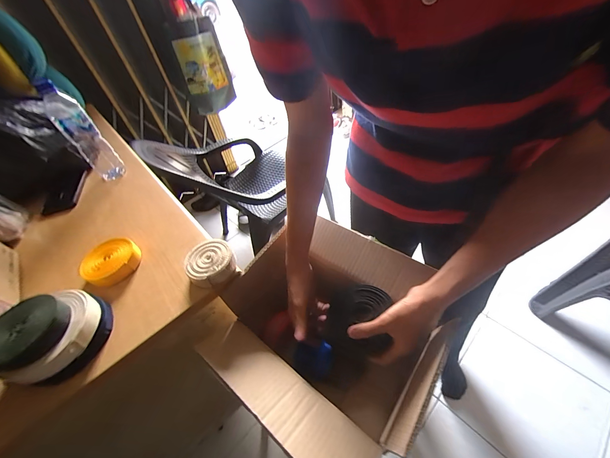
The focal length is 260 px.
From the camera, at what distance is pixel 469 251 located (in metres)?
0.330

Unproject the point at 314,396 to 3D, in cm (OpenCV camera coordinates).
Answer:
(1.3, 24.5, 37.8)

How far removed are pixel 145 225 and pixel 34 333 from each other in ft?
0.956

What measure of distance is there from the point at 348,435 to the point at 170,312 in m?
0.303

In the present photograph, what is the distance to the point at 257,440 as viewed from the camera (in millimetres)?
853

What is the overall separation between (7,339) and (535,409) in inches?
51.95

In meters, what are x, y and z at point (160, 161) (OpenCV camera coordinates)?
(-0.558, -0.259, 0.995)

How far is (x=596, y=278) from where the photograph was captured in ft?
2.702

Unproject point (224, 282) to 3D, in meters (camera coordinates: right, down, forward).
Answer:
(-0.130, 0.086, 0.417)

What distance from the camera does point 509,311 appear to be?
1.050m

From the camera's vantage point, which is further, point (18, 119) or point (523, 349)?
point (523, 349)

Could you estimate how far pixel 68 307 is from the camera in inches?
13.77

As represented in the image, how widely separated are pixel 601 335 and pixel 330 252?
1238 mm

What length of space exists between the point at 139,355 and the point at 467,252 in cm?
49.0

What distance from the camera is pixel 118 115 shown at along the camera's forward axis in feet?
4.254

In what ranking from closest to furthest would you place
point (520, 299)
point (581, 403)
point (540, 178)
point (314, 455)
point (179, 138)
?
1. point (540, 178)
2. point (314, 455)
3. point (581, 403)
4. point (520, 299)
5. point (179, 138)

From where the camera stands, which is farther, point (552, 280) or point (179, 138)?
point (179, 138)

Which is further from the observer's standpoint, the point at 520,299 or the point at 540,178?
the point at 520,299

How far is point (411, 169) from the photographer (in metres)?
0.414

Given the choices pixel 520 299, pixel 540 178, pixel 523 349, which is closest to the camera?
pixel 540 178

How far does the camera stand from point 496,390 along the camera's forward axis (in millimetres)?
905

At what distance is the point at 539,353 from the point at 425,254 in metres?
0.851

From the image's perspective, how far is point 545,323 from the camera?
1000 millimetres
